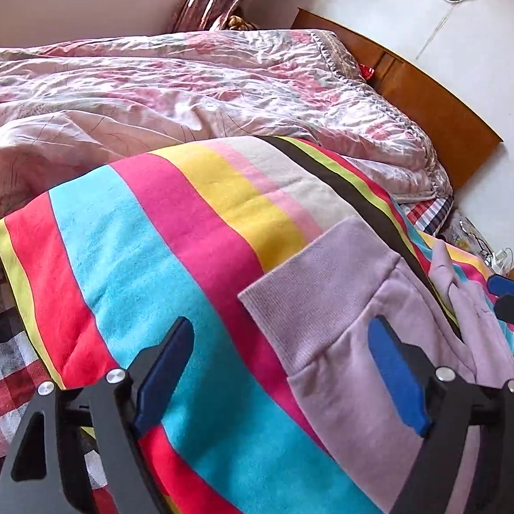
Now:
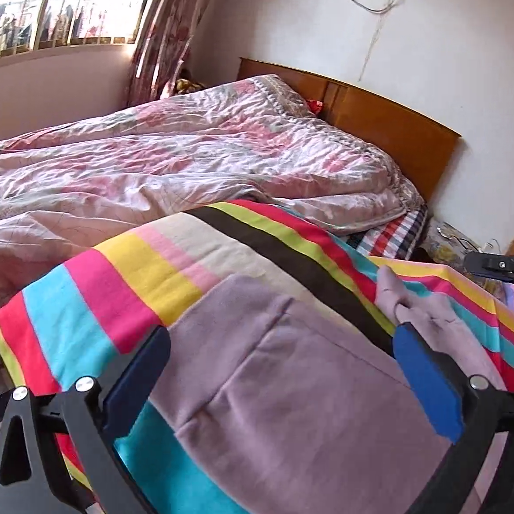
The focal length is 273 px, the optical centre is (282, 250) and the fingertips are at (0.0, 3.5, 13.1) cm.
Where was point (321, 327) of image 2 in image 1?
[420, 288]
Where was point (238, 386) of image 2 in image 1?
[362, 329]
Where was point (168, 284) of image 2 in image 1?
[251, 205]
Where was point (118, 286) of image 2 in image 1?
[188, 197]
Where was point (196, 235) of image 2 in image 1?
[274, 161]
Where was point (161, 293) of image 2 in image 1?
[244, 214]
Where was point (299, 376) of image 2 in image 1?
[405, 330]
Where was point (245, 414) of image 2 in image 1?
[361, 363]
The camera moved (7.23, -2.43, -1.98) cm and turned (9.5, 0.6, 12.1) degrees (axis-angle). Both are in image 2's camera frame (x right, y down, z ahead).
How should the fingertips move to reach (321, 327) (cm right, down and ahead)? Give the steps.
Match in image 1: (420, 288)
Lens distortion: too large to triangulate
Depth ≈ 22.5 cm
Right of the camera ≈ 3.3 cm
Down from the camera ≈ 6.6 cm
From the fingertips = (right, down, depth) - fingertips = (3.3, 6.6, 22.5) - (0.0, 3.5, 13.1) = (3.3, 3.1, 9.4) cm
Would the fingertips close on that exact spot? no
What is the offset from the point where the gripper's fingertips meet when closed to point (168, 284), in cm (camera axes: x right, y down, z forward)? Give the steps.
Match in image 1: (251, 205)
Lens distortion: too large to triangulate
Depth ≈ 22.4 cm
Right of the camera ≈ -10.1 cm
Down from the camera ≈ 3.0 cm
From the fingertips = (right, down, depth) - fingertips = (-10.1, 3.0, 22.4) - (0.0, 3.5, 13.1) = (-10.1, -0.5, 9.3) cm
Would the fingertips close on that exact spot? no
